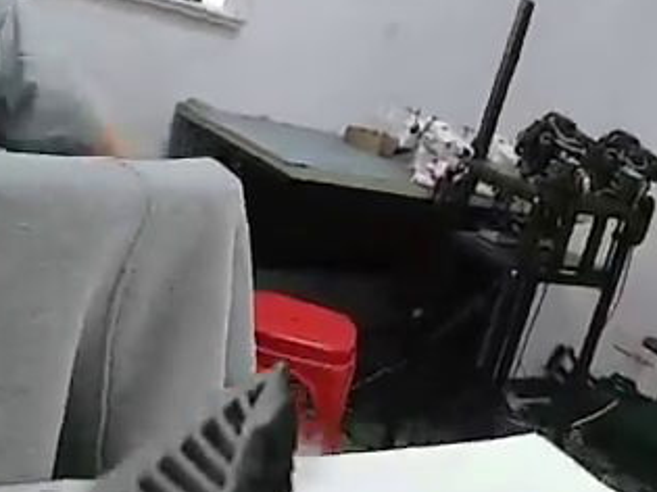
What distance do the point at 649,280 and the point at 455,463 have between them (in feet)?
7.718

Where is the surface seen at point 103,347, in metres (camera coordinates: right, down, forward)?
(-0.137, 0.061, 0.586)

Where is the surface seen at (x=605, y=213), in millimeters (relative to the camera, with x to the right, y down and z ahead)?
(648, -75, 2169)

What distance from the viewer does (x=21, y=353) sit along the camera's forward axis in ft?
1.805

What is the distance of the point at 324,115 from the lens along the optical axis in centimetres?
295.5

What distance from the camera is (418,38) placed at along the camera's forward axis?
3.030m

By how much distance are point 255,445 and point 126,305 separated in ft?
1.568

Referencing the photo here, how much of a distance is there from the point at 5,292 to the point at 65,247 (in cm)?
3.9

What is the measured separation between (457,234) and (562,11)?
136.7cm

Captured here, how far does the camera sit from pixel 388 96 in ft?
9.981

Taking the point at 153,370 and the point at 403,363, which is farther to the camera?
the point at 403,363

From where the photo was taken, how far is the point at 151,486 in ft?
0.322

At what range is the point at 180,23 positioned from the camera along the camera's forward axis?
8.720 feet

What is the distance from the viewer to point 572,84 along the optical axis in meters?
3.184

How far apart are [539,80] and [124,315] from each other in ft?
9.558

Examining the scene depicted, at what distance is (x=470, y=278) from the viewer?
2.397 metres

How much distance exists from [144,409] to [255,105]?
7.499ft

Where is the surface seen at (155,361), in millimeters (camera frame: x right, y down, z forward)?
(-109, 72, 604)

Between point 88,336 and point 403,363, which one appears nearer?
point 88,336

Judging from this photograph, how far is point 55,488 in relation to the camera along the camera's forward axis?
1.969ft
